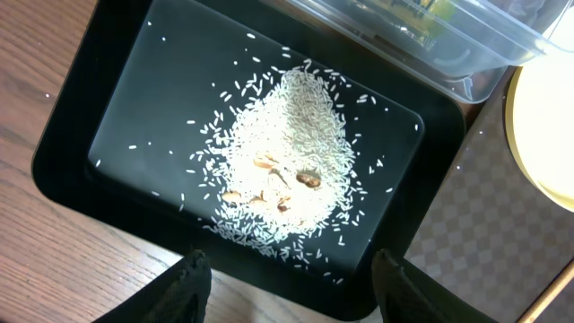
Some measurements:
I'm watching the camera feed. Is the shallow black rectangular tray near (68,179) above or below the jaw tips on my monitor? The shallow black rectangular tray near (68,179) appears above the jaw tips in the picture.
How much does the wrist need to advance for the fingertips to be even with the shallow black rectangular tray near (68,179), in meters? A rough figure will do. Around 0.12 m forward.
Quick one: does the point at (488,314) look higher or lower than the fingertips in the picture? The point at (488,314) is lower in the picture.
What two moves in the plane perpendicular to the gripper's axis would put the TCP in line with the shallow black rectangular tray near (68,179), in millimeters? You'd move 169 mm left and 38 mm down.
